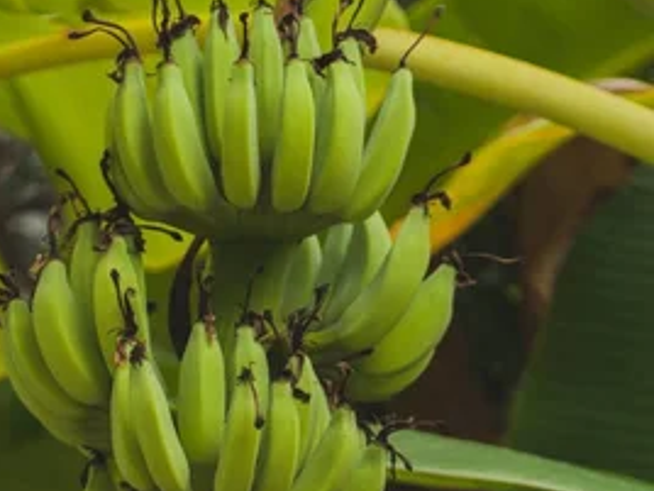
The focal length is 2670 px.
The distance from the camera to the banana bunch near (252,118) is 1.70 m.
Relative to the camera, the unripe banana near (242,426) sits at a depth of 1.65 m.
